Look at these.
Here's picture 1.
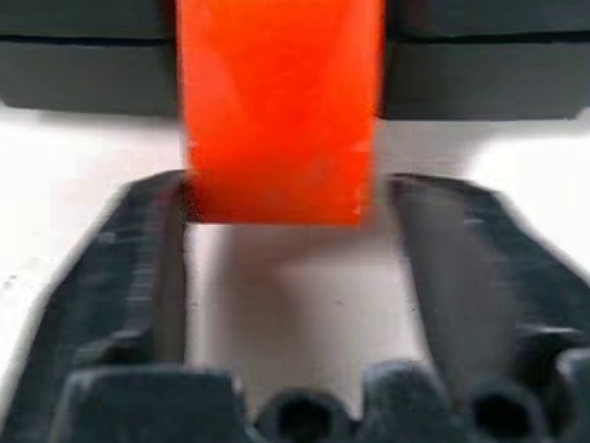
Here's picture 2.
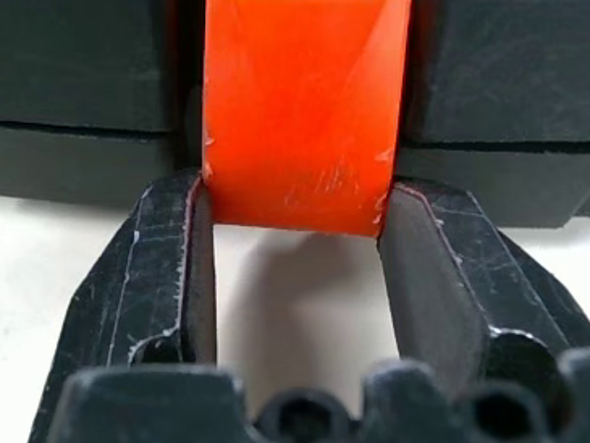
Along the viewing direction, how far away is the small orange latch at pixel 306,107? 3.7 inches
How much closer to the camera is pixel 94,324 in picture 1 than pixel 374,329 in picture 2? 1.9 inches
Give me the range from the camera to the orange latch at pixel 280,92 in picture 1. 3.5 inches
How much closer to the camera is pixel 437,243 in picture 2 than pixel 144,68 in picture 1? 0.8 inches
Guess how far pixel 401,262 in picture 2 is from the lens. 3.9 inches
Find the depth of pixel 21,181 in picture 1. 5.0 inches
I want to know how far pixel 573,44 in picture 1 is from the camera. 3.9 inches
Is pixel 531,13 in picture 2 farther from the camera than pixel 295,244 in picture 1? no
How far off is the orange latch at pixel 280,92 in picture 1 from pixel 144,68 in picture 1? 1.1 inches
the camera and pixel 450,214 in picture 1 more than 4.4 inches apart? no
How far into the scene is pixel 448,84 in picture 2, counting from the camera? 3.6 inches
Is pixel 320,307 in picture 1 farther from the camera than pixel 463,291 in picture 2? yes
